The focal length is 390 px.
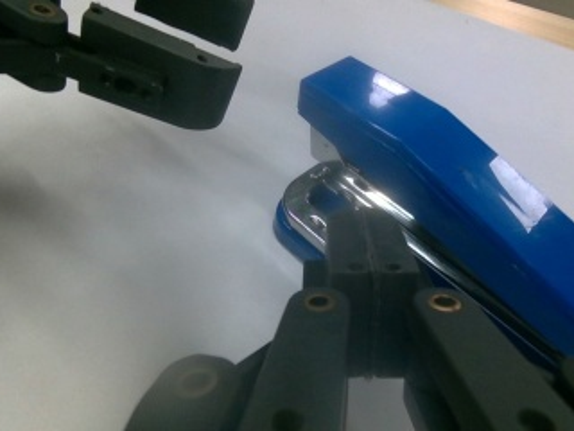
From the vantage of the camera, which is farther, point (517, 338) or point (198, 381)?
point (517, 338)

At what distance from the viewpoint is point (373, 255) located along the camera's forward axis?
78 millimetres

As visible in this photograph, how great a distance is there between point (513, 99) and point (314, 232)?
147 millimetres

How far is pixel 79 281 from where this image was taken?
0.492ft

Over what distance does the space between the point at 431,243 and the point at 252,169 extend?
9.8 centimetres

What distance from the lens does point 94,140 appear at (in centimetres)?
20.6

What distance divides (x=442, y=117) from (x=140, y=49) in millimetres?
80

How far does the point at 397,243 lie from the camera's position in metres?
0.082

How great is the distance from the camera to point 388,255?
78 millimetres

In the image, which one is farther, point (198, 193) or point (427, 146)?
point (198, 193)

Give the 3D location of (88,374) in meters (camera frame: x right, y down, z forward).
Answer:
(-0.061, 0.049, 0.126)

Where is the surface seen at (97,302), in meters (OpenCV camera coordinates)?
(-0.066, 0.031, 0.143)

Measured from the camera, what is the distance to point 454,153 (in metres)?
0.099

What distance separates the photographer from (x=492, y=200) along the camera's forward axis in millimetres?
93

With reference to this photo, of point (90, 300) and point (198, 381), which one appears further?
point (90, 300)

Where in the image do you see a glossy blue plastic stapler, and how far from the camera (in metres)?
[481,234], 0.092 metres

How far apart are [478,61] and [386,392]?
0.204m

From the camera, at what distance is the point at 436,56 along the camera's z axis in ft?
0.764
